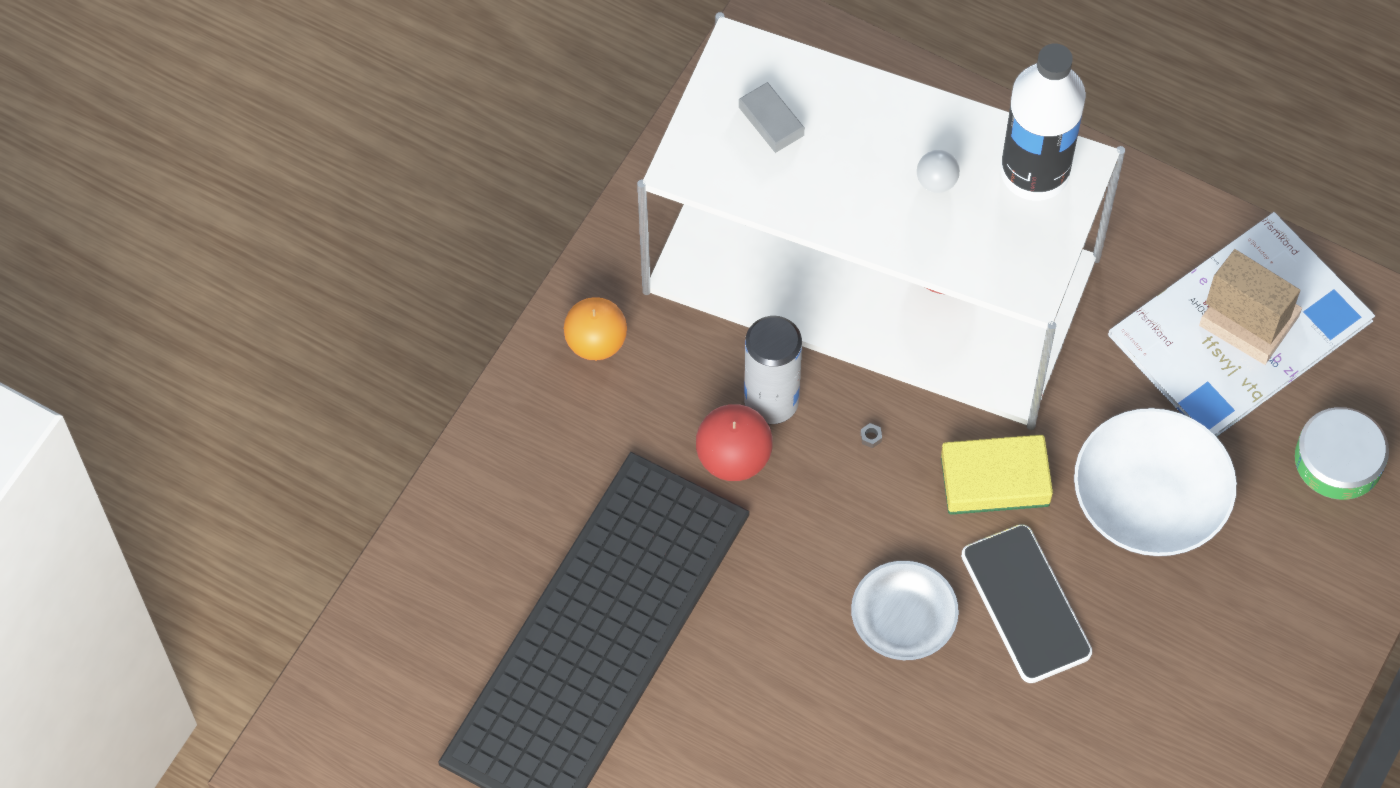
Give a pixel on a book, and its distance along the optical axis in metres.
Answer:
[1216, 365], 3.054 metres

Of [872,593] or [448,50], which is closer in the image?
[872,593]

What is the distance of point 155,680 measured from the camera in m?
3.622

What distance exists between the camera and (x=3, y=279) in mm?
4101

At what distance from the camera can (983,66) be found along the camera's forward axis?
423.5cm

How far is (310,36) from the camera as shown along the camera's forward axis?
4.262 meters

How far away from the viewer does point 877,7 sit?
14.031 ft

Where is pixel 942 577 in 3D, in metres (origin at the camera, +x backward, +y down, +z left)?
(-2.945, 0.172, -0.227)

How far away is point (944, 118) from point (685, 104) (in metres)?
0.243

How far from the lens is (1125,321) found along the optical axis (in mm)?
3076

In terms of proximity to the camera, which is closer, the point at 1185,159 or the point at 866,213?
the point at 866,213

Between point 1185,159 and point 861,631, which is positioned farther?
point 1185,159

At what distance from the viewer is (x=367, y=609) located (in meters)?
2.961

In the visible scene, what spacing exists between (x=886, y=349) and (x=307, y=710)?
2.159 ft

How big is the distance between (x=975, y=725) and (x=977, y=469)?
24.8cm

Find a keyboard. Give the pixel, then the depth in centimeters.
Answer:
[596, 633], 293.4 centimeters

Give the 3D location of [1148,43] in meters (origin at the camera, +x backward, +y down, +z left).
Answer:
(-4.249, -0.473, -0.606)

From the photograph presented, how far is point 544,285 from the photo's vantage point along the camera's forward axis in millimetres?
3111

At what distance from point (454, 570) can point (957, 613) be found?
47.6cm
